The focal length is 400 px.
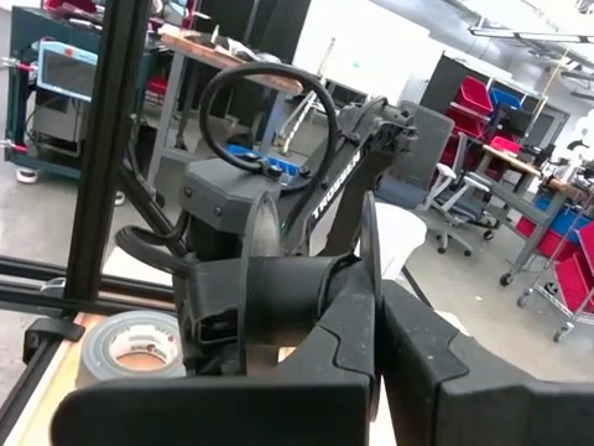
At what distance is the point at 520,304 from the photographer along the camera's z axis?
3092mm

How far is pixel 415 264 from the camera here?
3.154 metres

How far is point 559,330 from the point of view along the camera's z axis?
274.6 cm

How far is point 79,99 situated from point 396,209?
1.810 meters

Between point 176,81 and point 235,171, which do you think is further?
point 176,81

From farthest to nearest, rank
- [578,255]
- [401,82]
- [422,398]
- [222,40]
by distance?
[401,82], [578,255], [222,40], [422,398]

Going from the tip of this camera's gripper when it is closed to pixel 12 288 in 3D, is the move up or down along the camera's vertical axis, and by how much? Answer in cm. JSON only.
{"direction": "down", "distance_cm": 7.0}

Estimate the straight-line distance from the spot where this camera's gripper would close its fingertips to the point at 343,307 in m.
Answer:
0.027

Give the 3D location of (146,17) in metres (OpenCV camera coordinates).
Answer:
(-0.163, -0.225, 0.456)

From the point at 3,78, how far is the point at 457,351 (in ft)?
14.650

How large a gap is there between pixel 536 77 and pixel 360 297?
20.414 ft

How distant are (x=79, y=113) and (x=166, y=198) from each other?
0.668 metres

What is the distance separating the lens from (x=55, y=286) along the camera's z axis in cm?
59.5

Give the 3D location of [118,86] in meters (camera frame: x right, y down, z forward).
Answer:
(-0.201, -0.155, 0.474)

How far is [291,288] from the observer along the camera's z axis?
0.120 metres

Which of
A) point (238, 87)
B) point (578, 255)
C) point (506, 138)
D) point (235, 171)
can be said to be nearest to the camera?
point (235, 171)

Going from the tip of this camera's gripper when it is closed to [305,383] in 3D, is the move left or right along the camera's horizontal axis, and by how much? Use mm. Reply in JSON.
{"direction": "left", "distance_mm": 21}

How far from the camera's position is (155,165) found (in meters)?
2.443

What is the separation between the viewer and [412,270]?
3050 millimetres

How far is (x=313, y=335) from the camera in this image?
7.1 cm

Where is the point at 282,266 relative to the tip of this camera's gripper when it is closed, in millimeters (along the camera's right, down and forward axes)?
(-26, -5, 18)

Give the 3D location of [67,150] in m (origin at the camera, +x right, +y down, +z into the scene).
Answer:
(-1.302, -0.413, 2.417)

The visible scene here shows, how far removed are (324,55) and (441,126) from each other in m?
2.259

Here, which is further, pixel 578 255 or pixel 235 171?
pixel 578 255

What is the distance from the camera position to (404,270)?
9.794 ft

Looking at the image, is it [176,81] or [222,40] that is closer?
[176,81]

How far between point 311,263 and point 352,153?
1.002ft
